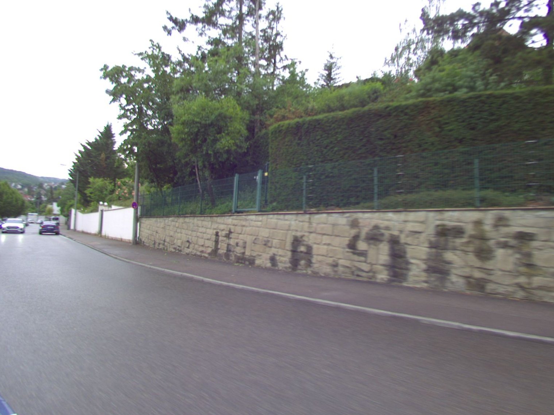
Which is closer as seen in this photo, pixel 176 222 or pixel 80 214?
pixel 176 222

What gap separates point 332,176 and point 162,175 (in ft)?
43.0

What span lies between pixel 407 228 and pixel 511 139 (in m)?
2.80

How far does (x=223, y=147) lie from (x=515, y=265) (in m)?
9.42

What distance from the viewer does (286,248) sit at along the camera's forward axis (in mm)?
10682

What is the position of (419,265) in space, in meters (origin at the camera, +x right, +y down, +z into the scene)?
(3.17, 1.26, 8.23)

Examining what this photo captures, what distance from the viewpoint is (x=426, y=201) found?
28.0 feet

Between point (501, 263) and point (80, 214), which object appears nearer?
point (501, 263)

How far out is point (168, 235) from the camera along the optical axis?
1713cm

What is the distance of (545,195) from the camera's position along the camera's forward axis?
24.8 feet

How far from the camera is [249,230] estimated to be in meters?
11.9

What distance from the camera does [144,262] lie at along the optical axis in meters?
12.3

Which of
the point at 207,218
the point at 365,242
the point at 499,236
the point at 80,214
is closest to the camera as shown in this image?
the point at 499,236

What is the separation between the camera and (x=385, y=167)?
9.40m

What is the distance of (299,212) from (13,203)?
81156 millimetres

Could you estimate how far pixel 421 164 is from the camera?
350 inches

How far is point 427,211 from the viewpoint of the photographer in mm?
8211

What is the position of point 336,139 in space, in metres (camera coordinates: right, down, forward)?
(1.66, -1.86, 10.24)

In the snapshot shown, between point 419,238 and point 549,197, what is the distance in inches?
102

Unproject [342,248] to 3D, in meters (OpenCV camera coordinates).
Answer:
(1.66, 1.04, 9.42)

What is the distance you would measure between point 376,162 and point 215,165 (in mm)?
6933

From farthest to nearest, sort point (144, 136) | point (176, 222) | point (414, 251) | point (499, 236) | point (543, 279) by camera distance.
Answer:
point (144, 136) → point (176, 222) → point (414, 251) → point (499, 236) → point (543, 279)

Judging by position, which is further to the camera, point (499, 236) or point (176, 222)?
point (176, 222)
